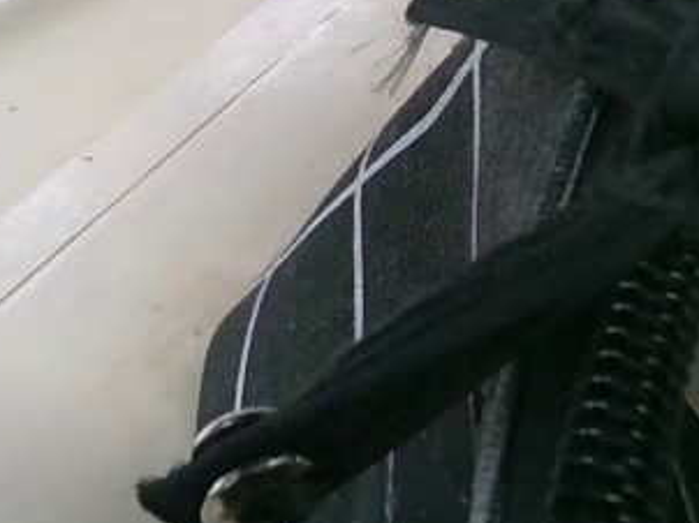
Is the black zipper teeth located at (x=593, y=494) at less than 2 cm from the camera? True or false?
false
